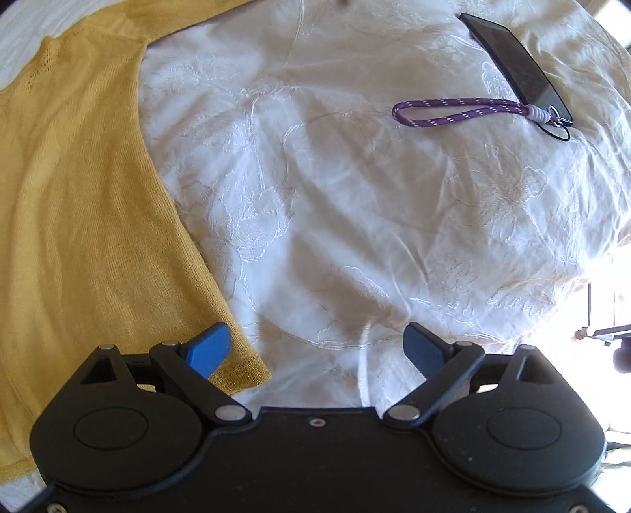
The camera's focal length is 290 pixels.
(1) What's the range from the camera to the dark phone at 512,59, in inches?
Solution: 7.5 in
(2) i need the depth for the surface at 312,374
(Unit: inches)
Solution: 6.4 in
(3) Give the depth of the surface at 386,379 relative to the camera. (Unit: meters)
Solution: 0.166 m
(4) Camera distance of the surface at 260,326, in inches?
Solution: 6.7 in
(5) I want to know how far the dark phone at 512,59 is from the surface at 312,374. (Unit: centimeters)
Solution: 32.6 cm
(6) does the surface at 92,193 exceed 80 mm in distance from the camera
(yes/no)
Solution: yes
